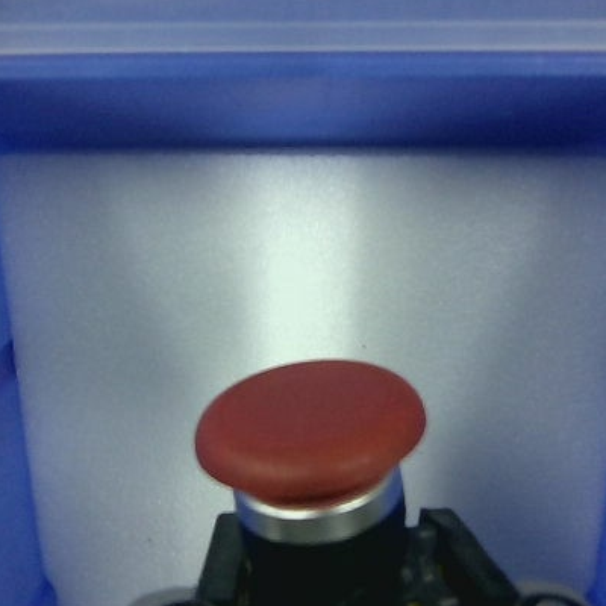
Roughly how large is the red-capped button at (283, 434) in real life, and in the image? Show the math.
Physical size ≈ 4.2 cm
Edges: (197, 434), (421, 434)
Size in pixels = 421 − 197 = 224 px
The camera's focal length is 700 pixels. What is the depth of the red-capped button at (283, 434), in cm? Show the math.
Depth = focal length × physical size / size in pixels = 700 × 4.2 / 224 = 13.1 cm
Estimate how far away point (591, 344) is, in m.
0.199
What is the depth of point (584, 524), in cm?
21.6
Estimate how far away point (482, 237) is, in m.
0.191
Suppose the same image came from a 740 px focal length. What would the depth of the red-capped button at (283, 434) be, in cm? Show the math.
Depth = focal length × physical size / size in pixels = 740 × 4.2 / 224 = 13.9 cm
